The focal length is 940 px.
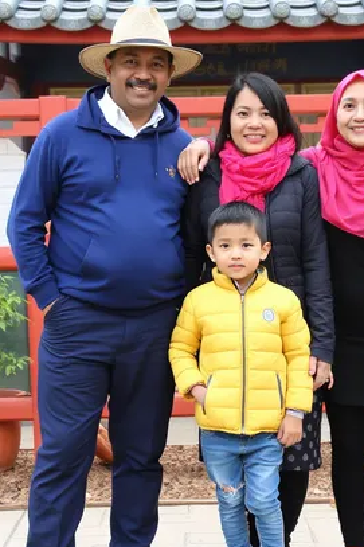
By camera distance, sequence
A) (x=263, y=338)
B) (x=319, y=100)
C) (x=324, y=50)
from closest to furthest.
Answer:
(x=263, y=338), (x=319, y=100), (x=324, y=50)

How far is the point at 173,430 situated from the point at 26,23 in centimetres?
292

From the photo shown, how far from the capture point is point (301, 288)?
3292mm

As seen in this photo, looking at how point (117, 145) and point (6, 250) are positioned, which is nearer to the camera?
point (117, 145)

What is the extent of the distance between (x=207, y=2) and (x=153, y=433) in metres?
3.83

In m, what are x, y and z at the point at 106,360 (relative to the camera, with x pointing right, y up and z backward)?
(-0.27, -0.31, -3.31)

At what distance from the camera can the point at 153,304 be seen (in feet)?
10.9

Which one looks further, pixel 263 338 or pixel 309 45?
pixel 309 45

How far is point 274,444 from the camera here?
10.6 feet

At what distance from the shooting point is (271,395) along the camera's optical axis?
317 cm

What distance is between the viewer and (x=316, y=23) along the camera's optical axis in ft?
20.1

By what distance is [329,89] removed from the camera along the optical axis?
768cm

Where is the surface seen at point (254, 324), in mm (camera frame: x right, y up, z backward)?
(245, -172, -3159)

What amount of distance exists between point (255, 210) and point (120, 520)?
1.27 m

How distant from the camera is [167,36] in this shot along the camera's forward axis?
11.0 feet

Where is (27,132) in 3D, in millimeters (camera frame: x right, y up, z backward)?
(-856, 782, -5248)

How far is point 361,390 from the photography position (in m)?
3.31

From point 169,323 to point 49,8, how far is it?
3.38 metres

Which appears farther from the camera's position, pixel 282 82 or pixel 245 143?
pixel 282 82

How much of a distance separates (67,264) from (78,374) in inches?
15.3

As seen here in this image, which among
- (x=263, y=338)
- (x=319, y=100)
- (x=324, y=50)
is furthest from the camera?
(x=324, y=50)

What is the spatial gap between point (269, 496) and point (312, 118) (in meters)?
4.46

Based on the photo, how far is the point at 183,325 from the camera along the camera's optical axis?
3.28 metres
